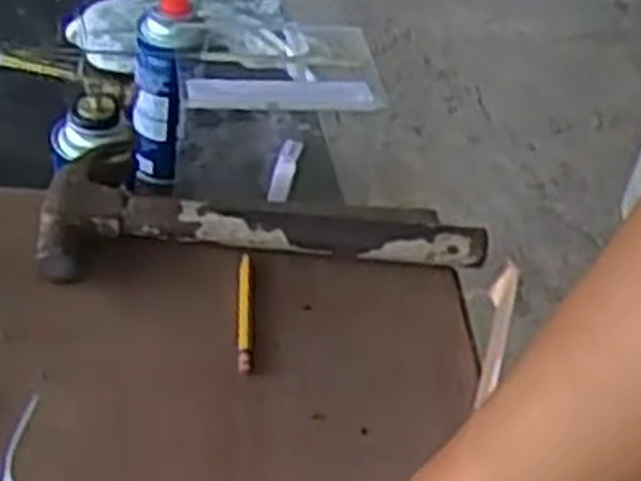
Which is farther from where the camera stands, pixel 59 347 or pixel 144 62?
pixel 144 62

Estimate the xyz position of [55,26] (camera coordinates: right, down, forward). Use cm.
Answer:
(-30.2, -24.4, 124.1)

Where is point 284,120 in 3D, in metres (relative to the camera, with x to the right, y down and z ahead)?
(-0.028, -0.091, 0.838)

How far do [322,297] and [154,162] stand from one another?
0.399m

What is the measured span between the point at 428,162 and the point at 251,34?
92.9 centimetres

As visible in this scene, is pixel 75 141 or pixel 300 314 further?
pixel 75 141

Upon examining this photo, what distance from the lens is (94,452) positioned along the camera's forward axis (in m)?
0.603

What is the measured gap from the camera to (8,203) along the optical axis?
2.410ft

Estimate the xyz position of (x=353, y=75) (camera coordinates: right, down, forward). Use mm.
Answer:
(26, -129, 862)

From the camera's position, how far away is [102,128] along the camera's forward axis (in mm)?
843

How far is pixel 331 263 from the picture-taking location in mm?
749

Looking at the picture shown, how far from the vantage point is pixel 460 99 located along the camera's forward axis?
88.53 inches

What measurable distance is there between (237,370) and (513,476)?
30.6 centimetres

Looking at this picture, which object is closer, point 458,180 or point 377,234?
point 377,234

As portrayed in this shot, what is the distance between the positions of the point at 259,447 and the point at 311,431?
3.3 cm

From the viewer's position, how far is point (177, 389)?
25.64 inches

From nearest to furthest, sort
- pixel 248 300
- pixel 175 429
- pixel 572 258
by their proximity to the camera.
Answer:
pixel 175 429 → pixel 248 300 → pixel 572 258

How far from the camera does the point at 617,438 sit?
0.386m

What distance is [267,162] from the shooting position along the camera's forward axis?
0.847 metres

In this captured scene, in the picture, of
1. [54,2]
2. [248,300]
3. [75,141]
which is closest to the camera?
[248,300]

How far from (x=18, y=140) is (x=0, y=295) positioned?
0.450 meters

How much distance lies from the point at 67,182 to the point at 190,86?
14.5 centimetres

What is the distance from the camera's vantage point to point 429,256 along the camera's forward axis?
2.465 feet
